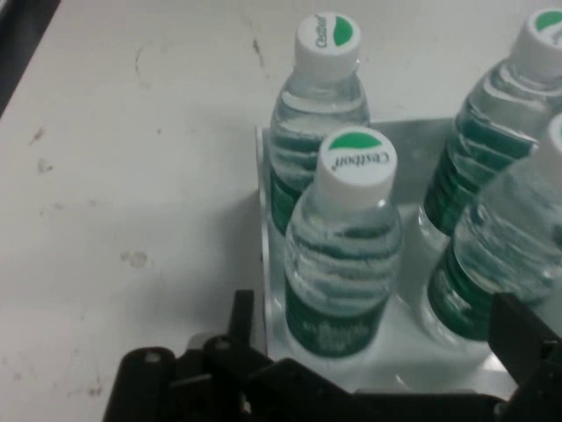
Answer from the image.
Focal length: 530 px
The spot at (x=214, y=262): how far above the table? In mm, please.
0

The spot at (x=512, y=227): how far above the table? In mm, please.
140

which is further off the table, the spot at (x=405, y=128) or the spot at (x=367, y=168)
spot at (x=367, y=168)

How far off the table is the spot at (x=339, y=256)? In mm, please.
145

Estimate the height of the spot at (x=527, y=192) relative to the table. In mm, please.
160

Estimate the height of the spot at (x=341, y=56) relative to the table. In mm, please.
189

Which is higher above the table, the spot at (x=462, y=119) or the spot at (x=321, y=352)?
spot at (x=462, y=119)

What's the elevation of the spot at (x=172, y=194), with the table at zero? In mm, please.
0

